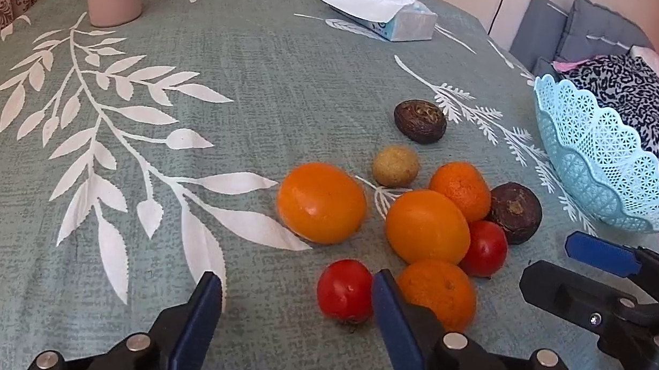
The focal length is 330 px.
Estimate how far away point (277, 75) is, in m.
0.25
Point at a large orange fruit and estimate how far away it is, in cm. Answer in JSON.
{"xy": [322, 202], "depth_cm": 14.2}
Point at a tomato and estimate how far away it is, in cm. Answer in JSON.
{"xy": [344, 289], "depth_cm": 12.2}
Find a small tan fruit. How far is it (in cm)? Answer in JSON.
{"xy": [395, 166], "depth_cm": 18.0}
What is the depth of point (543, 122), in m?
0.23
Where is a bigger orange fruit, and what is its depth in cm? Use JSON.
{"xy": [427, 226], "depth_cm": 14.0}
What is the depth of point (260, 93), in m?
0.23
